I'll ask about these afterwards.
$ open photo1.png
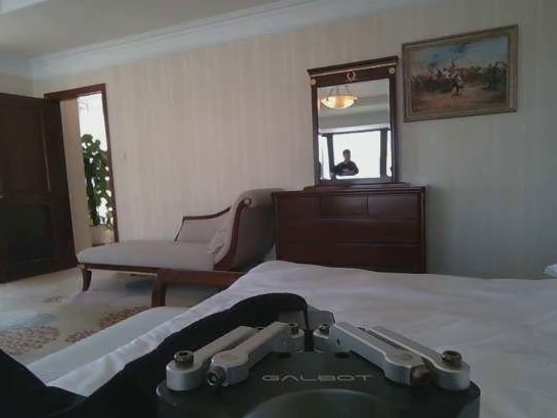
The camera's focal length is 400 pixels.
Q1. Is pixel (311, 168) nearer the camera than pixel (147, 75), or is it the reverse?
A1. pixel (311, 168)

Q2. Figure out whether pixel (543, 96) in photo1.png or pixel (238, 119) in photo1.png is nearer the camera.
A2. pixel (543, 96) in photo1.png

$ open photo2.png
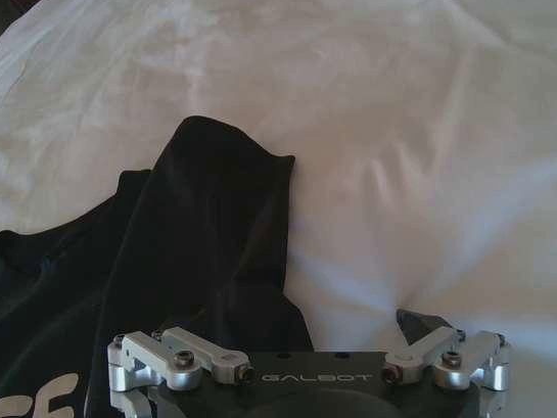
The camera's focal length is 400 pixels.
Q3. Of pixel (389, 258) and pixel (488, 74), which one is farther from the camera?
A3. pixel (488, 74)

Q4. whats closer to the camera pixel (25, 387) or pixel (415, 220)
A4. pixel (415, 220)

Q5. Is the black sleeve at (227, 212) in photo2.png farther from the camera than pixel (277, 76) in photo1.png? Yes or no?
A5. no

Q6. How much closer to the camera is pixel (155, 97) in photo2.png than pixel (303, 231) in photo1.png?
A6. 2.65 metres

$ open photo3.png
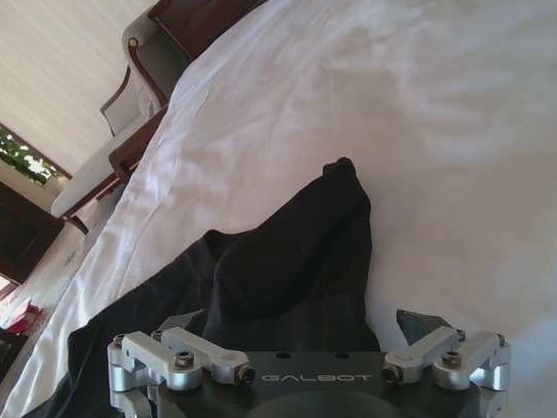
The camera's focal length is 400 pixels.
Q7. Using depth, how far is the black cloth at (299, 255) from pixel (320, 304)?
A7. around 0.04 metres

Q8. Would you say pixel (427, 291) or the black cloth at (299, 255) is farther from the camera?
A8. the black cloth at (299, 255)

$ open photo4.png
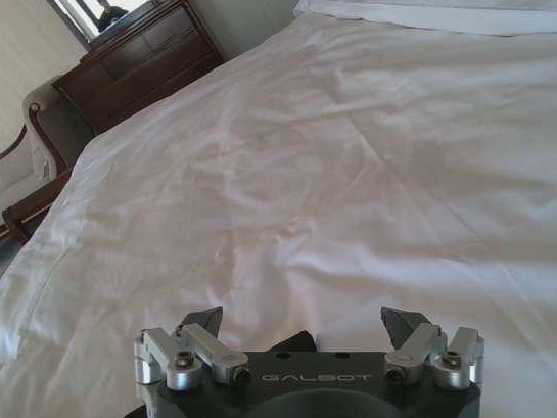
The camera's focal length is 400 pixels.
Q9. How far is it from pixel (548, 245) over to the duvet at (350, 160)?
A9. around 0.32 metres

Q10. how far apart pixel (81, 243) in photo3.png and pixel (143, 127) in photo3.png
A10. around 2.46 metres

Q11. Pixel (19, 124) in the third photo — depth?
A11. around 3.91 metres

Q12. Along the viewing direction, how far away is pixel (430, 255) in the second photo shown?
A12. around 0.20 metres

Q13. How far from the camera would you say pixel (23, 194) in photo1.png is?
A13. around 4.41 metres

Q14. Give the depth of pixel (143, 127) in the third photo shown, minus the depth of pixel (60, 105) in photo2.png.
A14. 1.04 metres

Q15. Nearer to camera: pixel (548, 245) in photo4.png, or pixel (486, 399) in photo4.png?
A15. pixel (486, 399) in photo4.png

